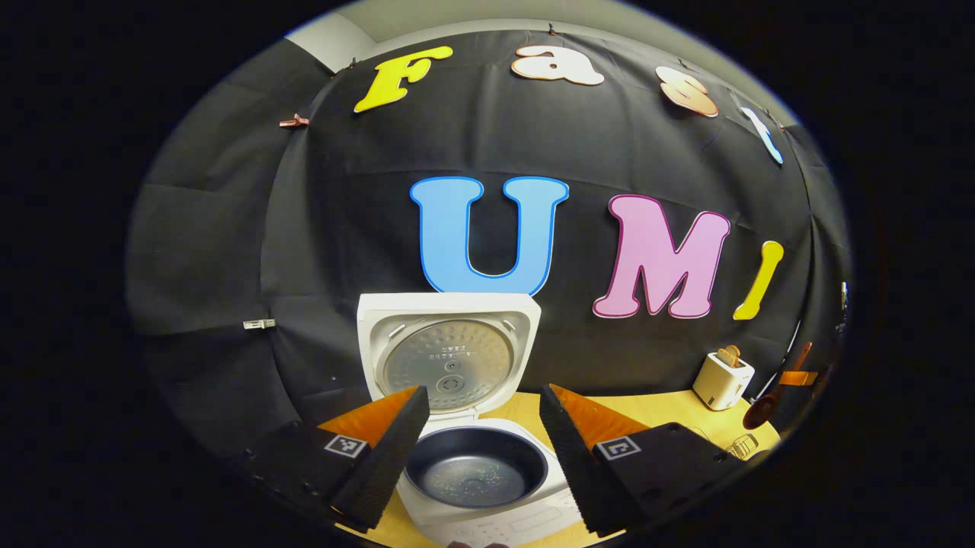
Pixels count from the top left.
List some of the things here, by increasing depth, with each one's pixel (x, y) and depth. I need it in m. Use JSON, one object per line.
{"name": "pink letter M", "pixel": [646, 248], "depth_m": 0.434}
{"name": "blue letter U", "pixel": [444, 202], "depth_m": 0.494}

